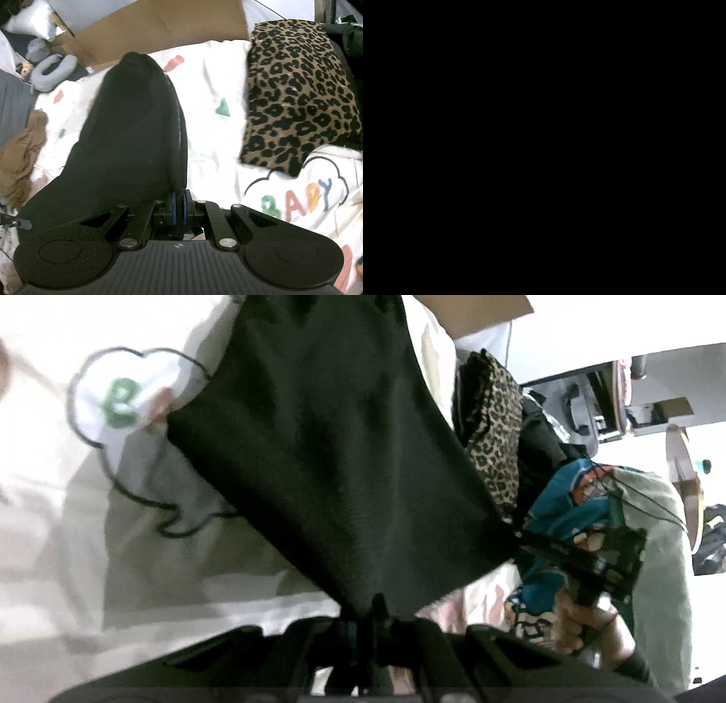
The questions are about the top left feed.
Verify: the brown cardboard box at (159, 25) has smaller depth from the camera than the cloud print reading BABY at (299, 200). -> Nope.
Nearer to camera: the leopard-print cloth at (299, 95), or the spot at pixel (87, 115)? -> The leopard-print cloth at (299, 95).
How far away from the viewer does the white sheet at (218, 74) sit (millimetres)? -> 325 mm.
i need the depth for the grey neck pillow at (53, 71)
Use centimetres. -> 59.6 cm.
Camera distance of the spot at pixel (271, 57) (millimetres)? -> 222 mm.
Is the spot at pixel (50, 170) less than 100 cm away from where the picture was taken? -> Yep.
